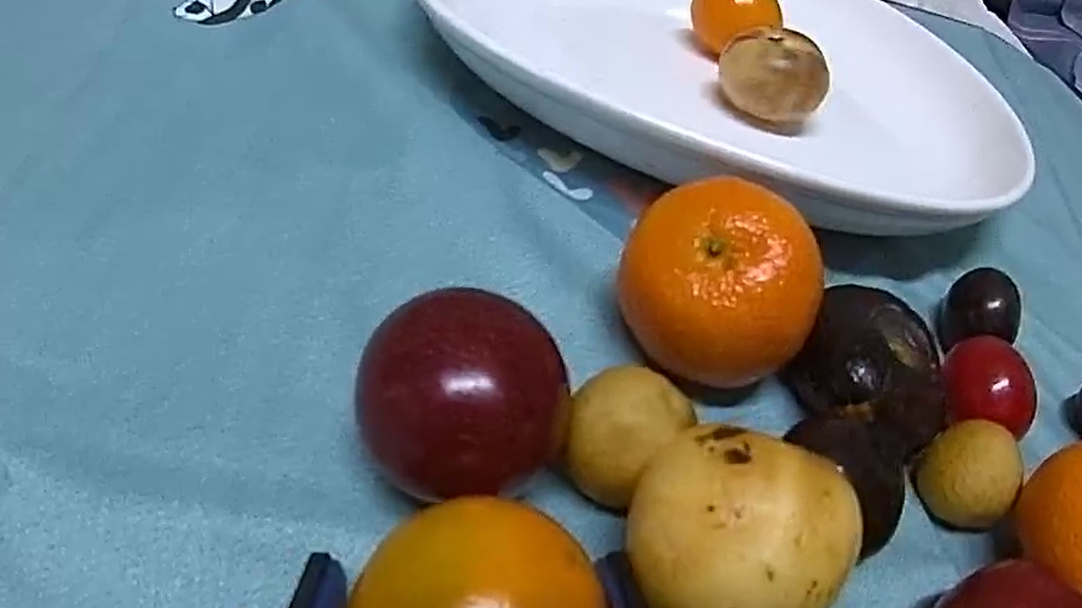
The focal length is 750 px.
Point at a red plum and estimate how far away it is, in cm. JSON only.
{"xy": [462, 393], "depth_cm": 12.0}
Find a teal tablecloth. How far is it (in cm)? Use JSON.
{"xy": [1, 289], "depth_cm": 16.0}
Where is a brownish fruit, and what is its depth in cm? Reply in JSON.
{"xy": [772, 77], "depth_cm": 23.2}
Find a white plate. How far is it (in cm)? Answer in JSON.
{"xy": [588, 20], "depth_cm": 28.7}
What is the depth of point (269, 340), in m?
0.160
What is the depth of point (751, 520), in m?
0.099
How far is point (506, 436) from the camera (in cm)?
12.1
